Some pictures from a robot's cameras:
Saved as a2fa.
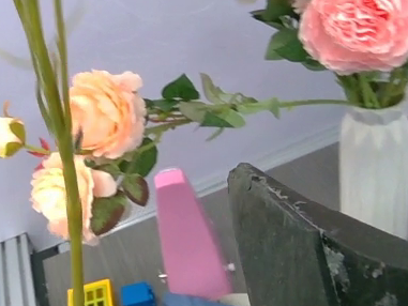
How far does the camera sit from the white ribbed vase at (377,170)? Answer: approx. 60.1 cm
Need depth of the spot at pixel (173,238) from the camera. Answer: approx. 61.1 cm
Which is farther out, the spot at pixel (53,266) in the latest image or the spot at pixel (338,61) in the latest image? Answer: the spot at pixel (53,266) in the latest image
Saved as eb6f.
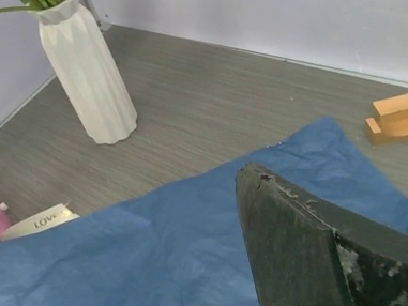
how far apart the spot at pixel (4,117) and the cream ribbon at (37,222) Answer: approx. 29.0 cm
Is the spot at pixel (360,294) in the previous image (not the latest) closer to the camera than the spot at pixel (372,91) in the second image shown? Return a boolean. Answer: true
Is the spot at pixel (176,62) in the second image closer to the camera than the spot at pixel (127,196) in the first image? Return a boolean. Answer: false
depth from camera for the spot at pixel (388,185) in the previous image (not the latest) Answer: approx. 61.5 cm
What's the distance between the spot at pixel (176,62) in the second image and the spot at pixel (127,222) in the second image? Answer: approx. 32.4 cm
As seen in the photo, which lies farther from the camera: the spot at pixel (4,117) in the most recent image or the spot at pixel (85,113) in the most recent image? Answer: the spot at pixel (4,117) in the most recent image
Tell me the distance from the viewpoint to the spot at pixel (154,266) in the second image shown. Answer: approx. 54.6 cm
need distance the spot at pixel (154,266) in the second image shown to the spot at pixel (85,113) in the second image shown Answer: approx. 24.1 cm
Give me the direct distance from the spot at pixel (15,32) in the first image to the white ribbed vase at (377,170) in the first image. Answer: approx. 51.9 cm
